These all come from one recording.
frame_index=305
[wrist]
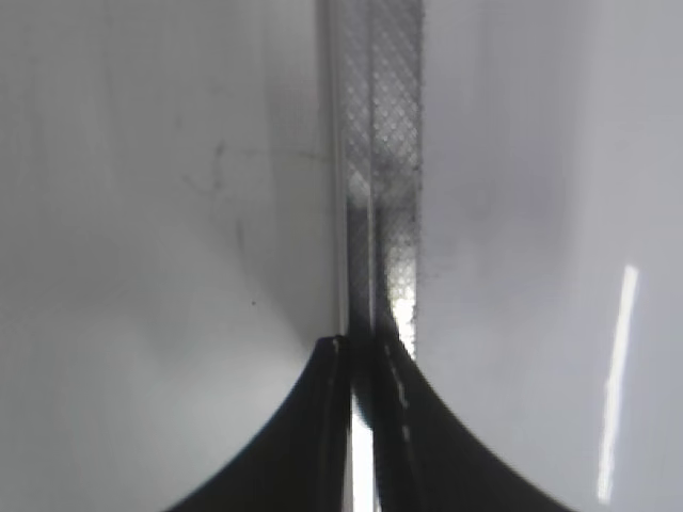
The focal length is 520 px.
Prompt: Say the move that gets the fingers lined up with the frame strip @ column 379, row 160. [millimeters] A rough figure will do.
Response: 6 millimeters to the right; 49 millimeters up

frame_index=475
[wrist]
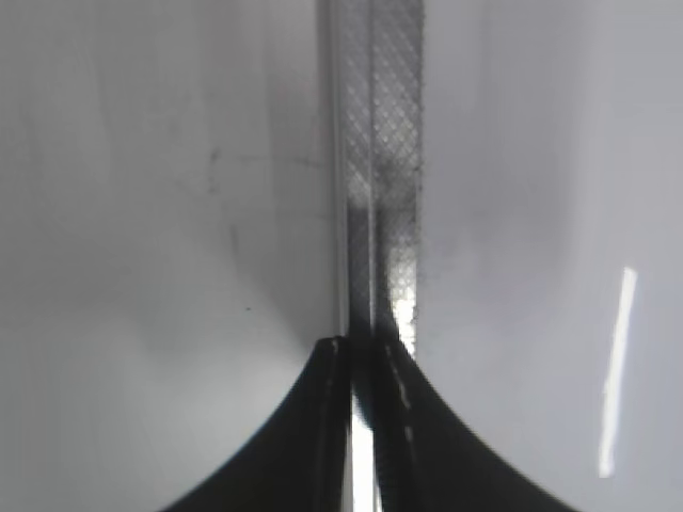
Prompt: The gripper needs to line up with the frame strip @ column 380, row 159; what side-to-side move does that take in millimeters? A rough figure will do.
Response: 6 millimeters to the right

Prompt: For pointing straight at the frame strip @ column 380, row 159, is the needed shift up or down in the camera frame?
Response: Up

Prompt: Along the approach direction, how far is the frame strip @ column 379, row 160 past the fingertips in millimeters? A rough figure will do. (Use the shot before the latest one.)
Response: About 7 millimeters

